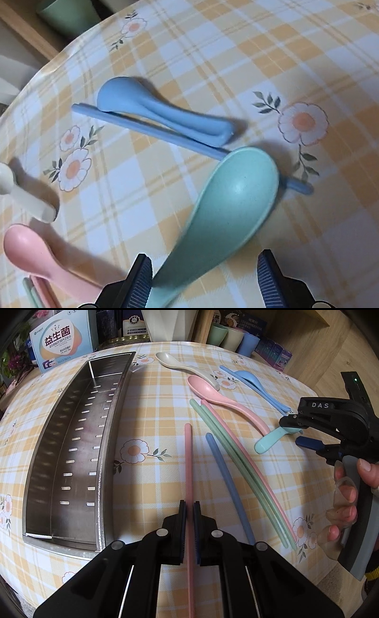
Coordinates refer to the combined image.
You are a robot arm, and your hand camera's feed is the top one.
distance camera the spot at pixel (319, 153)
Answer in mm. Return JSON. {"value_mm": 132}
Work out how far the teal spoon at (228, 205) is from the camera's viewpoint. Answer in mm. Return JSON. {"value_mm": 134}
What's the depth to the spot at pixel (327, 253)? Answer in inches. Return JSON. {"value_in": 4}
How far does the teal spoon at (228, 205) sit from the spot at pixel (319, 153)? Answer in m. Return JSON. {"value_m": 0.06}
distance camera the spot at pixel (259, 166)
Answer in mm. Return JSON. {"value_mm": 134}
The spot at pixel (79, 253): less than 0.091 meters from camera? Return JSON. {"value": false}
